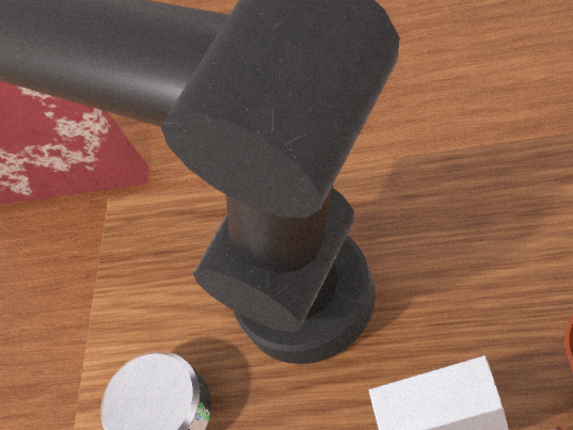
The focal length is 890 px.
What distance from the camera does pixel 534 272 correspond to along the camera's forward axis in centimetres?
69.9

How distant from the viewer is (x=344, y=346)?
0.702 meters

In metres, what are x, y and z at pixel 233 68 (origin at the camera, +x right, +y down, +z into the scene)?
(-0.025, -0.068, 0.411)

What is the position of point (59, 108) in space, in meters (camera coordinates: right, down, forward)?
(-0.458, -0.215, 1.793)

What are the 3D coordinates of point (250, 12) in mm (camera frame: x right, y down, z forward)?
(-17, -97, 427)

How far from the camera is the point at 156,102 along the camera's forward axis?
466 millimetres

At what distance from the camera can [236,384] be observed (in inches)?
28.46

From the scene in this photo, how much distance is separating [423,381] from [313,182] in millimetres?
254

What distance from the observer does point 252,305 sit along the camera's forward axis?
0.649 metres

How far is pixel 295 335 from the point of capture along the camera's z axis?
0.691 metres

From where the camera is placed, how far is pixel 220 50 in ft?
1.390

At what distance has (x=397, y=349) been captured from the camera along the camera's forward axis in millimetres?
699

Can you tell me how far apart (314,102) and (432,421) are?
282mm

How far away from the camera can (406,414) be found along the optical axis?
1.985 ft
